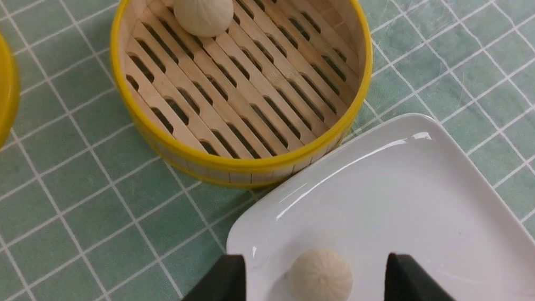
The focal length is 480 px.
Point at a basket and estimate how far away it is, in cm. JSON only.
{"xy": [244, 97], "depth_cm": 43.6}
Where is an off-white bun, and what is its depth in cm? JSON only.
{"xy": [320, 273], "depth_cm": 37.7}
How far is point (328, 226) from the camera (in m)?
0.43
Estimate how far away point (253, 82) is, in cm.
44.1
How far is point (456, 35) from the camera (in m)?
0.51
